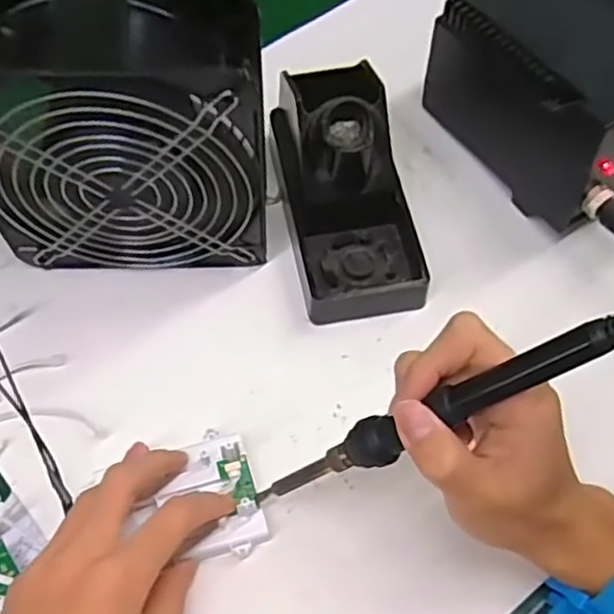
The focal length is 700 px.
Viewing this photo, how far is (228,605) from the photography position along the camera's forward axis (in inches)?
13.19

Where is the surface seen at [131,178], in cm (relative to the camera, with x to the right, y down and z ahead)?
(-8.9, -6.1, 36.3)

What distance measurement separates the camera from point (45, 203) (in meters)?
0.375

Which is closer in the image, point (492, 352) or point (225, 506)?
point (492, 352)

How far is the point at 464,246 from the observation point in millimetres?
444

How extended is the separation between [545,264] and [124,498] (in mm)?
289

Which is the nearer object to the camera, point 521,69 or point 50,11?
point 50,11

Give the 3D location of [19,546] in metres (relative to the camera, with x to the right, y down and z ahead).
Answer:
(-0.149, 0.124, 0.339)

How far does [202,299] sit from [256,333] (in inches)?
1.67

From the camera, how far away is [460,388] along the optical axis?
27.4 cm

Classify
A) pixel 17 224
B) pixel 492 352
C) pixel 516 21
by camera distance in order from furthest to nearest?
pixel 516 21
pixel 17 224
pixel 492 352

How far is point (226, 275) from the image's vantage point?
44.0 centimetres

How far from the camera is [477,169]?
0.480m

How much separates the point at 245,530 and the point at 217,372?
101 mm

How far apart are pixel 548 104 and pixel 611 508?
22.8cm

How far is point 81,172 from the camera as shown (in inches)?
14.06

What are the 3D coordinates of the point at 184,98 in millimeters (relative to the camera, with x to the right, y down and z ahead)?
(-55, -89, 325)

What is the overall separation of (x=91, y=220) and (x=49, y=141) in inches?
2.21

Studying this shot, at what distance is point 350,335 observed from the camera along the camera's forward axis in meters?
0.419

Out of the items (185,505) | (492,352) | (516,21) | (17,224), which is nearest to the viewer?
(492,352)

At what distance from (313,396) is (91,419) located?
12.6 cm

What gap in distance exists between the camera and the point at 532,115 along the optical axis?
0.431 metres

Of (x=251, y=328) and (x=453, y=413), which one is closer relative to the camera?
(x=453, y=413)
